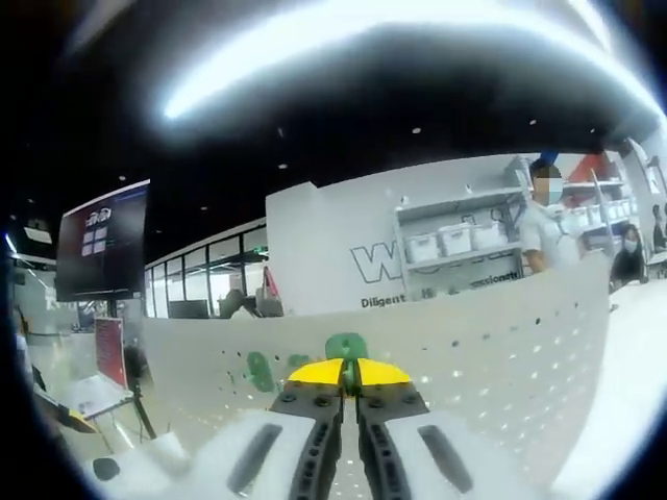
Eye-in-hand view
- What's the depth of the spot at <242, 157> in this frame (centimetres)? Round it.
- around 214 cm
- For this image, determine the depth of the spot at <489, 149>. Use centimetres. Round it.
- around 228 cm
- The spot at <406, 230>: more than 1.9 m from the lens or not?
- yes
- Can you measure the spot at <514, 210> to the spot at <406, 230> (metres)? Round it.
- around 1.49 m
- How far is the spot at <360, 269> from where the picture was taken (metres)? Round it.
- around 2.71 m
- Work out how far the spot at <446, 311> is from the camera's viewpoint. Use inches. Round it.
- around 6 in
